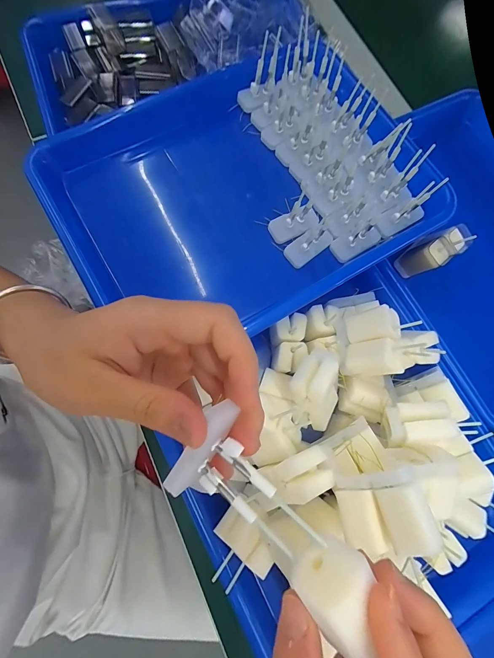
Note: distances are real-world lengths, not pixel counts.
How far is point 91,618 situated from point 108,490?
148mm

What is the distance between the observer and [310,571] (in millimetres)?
112

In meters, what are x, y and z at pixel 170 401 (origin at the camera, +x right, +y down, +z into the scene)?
(-0.031, 0.029, 0.123)

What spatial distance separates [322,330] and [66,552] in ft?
1.152

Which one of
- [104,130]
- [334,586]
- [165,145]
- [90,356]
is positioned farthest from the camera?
[165,145]

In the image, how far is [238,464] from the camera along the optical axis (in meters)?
0.128

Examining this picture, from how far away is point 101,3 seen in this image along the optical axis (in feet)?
1.170

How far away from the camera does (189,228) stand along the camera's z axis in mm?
294

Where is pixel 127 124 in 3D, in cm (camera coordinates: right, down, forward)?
(-11.5, -19.7, 29.3)

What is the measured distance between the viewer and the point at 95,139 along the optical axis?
287 millimetres

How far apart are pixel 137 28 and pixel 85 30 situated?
2.56 inches

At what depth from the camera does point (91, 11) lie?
0.365 meters

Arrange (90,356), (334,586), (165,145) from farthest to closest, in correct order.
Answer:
(165,145) > (90,356) > (334,586)

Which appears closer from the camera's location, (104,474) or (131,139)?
(131,139)

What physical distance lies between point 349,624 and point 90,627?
44.7 cm

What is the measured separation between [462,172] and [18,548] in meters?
0.578

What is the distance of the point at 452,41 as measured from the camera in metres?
1.062

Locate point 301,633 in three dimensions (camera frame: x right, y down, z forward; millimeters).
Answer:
(20, 113, 113)

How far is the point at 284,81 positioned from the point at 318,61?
37mm

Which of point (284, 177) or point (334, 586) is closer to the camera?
point (334, 586)

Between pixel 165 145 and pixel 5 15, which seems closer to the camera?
pixel 165 145

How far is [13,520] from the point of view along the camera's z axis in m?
0.236

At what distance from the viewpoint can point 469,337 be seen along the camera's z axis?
1.015 feet
